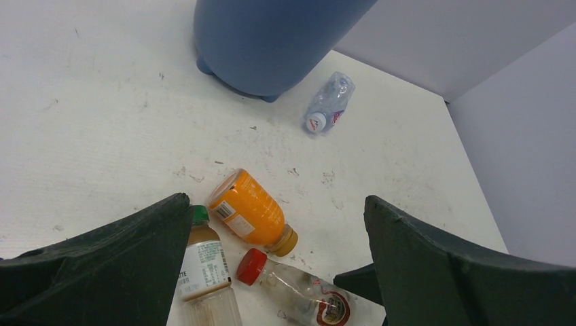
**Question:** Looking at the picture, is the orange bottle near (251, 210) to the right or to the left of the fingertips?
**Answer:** Left

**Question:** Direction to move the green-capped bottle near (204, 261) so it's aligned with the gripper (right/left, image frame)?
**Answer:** Right

